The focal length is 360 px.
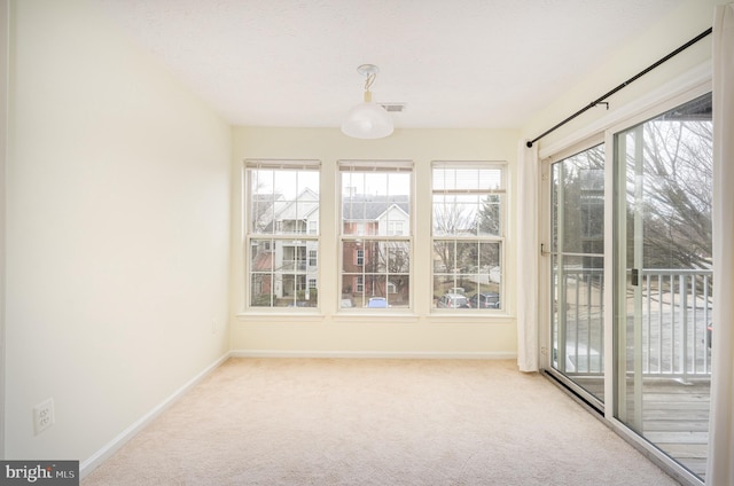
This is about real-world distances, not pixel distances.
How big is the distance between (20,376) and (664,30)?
3717 mm

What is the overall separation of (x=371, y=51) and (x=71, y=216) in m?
1.99

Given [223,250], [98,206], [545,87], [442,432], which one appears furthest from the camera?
[223,250]

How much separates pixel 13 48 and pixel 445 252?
3.59 m

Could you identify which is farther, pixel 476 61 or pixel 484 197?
pixel 484 197

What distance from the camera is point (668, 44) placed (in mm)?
1999

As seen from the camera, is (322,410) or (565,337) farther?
(565,337)

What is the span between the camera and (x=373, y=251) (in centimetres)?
404

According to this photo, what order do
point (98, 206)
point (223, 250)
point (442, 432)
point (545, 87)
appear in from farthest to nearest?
point (223, 250)
point (545, 87)
point (442, 432)
point (98, 206)

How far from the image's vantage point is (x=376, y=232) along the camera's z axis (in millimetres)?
4031

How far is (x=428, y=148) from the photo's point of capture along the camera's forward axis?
13.0ft

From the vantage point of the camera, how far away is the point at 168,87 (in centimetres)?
269

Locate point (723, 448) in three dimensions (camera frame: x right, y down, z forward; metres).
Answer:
(1.48, 0.85, 1.48)

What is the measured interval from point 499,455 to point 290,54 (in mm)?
2873

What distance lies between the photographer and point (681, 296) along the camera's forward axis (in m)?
1.95

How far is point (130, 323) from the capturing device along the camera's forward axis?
228 cm

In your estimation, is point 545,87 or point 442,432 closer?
point 442,432

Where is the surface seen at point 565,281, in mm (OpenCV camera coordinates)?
(1752, 338, 3150)

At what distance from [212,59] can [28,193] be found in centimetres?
145

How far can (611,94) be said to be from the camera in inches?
94.9

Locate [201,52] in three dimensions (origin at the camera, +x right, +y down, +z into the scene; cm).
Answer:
(-111, -128, 241)

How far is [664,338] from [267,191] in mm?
3645

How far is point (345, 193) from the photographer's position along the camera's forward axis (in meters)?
4.04
